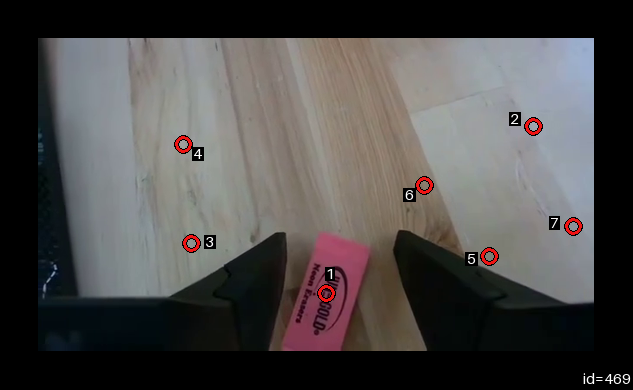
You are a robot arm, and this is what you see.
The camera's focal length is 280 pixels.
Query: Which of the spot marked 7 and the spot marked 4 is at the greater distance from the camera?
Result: the spot marked 4
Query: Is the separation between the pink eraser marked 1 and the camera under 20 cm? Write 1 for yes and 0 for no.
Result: 1
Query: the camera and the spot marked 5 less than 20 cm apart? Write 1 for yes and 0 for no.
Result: 1
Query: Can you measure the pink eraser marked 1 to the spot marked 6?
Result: 5.3 cm
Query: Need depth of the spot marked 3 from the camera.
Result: 10.9 cm
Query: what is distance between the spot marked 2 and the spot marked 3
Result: 13.7 cm
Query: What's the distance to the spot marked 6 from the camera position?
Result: 10.3 cm
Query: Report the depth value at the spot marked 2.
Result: 10.3 cm
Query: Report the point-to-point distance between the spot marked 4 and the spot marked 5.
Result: 12.5 cm
